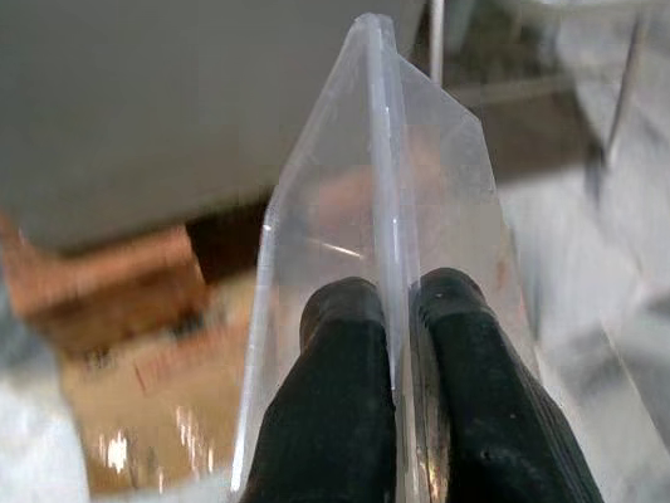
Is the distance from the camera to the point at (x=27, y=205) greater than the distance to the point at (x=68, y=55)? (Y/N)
Y
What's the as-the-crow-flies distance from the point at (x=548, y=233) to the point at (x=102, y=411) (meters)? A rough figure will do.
0.77
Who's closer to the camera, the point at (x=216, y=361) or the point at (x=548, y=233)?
point at (x=216, y=361)
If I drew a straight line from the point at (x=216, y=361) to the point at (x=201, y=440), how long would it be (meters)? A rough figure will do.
0.11
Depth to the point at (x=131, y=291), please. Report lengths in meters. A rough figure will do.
0.61
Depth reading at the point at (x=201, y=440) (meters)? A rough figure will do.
0.68
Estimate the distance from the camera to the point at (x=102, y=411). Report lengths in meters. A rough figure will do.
0.68
